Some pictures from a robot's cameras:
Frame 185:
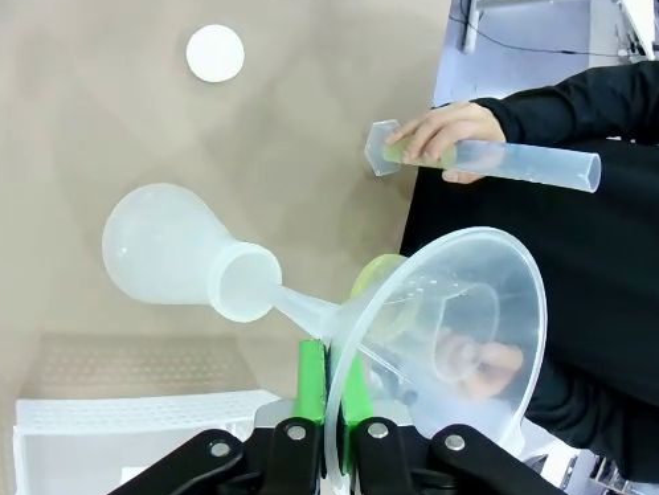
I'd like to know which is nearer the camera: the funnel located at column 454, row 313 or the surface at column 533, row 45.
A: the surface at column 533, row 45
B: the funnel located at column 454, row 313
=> B
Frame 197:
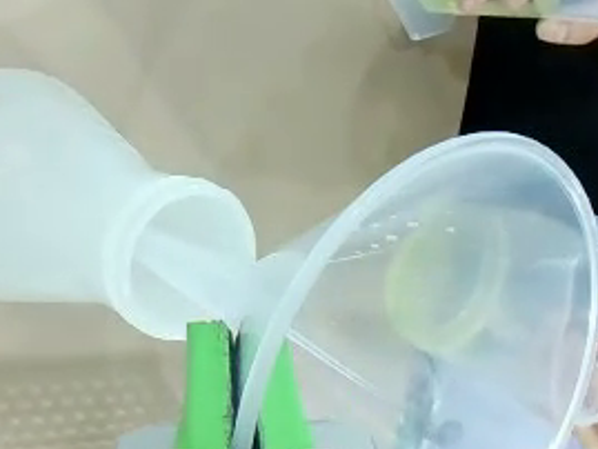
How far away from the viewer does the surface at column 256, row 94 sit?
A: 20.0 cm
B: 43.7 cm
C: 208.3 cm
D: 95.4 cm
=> B
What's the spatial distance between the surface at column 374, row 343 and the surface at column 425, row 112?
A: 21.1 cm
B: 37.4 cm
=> B
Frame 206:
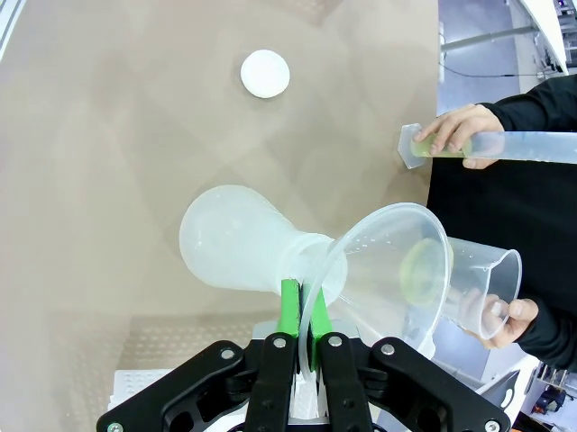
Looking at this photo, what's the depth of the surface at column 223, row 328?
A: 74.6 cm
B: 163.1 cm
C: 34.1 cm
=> C
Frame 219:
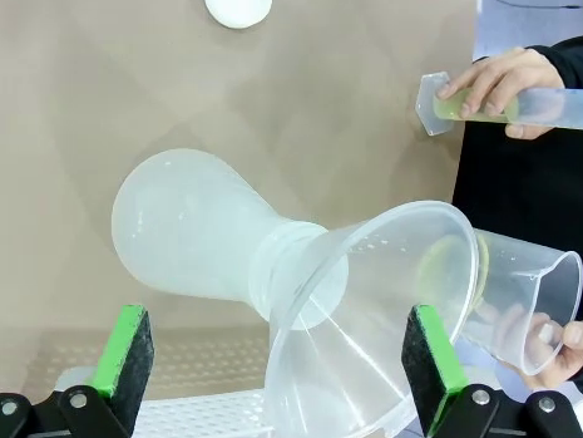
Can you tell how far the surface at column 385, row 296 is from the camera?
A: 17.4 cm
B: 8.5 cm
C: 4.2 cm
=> A
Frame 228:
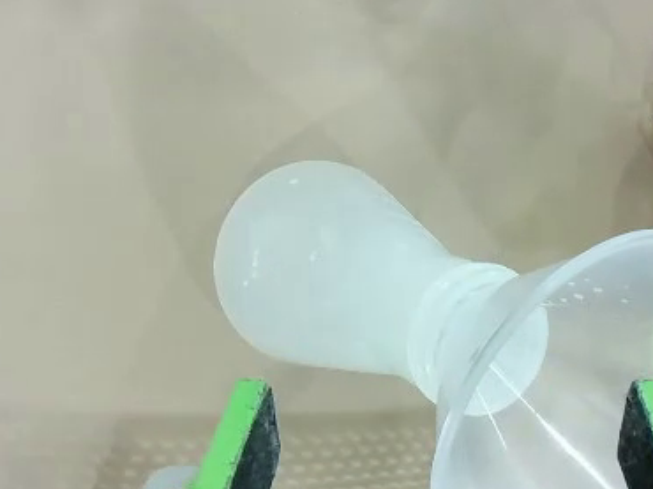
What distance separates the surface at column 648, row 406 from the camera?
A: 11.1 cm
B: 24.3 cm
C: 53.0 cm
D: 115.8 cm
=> A
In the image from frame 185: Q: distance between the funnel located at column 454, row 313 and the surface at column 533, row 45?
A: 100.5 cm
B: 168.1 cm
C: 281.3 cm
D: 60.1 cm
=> C
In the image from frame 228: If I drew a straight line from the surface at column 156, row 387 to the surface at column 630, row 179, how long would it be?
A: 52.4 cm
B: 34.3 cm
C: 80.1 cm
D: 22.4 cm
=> B
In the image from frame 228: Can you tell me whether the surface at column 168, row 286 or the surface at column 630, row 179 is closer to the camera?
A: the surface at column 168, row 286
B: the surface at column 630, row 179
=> A
